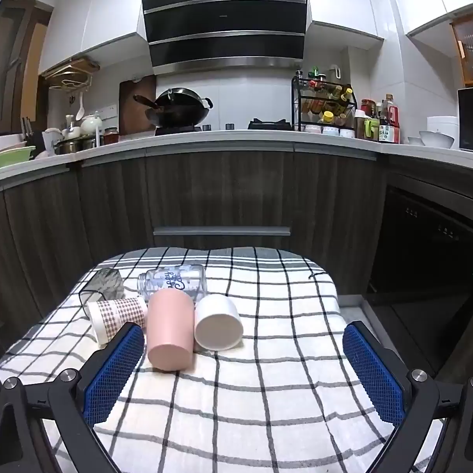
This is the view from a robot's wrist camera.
To get the dark dishwasher over to the white cup located at column 218, row 322, would it have to move closer to the camera or farther from the camera? Closer.
Image-space vertical direction needed to move the checked cloth located at column 259, row 389 onto the dark dishwasher: up or down? Up.
How do I get the pink cup located at column 169, row 332 to the location of the white cup located at column 218, row 322? Answer in camera directions: left/right, up/down, forward/back. Right 5.9cm, then up 0.7cm, then forward 3.0cm.
If the robot picked up the checked cloth located at column 259, row 389, which horizontal direction would it need to carry it to reach the dark dishwasher? Right.
